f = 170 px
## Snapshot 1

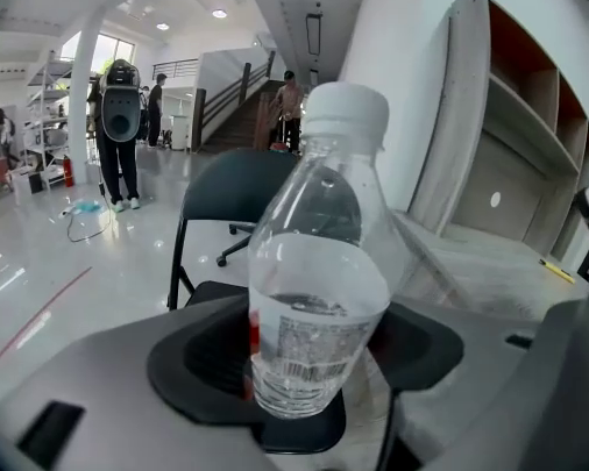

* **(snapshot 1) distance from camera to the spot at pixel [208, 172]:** 380 millimeters.
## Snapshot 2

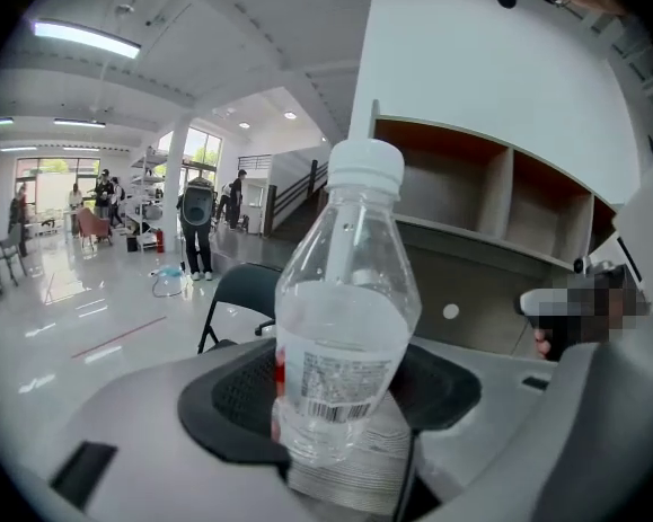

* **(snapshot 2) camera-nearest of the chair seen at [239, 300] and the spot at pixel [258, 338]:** The chair seen at [239, 300].
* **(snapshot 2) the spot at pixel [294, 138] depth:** 3997 millimeters.
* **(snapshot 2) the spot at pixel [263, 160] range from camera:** 3848 millimeters.
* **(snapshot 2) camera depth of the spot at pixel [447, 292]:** 421 millimeters.
